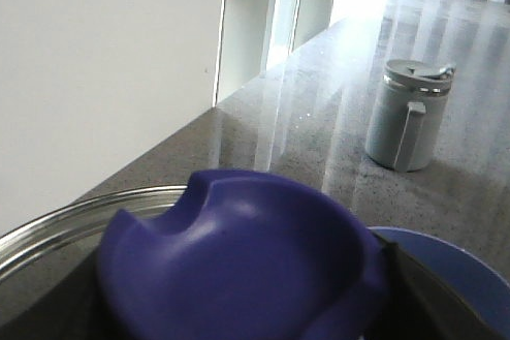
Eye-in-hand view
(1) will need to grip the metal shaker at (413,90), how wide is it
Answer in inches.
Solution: That'd be about 3.1 inches.
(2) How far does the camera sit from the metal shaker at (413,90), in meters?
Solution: Maybe 0.610 meters.
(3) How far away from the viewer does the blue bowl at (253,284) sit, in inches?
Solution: Somewhere near 4.2 inches.
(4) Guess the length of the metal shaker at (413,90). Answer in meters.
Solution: I'd say 0.140 meters.
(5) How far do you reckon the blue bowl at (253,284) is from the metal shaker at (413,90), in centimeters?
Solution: Around 54.6 centimeters.
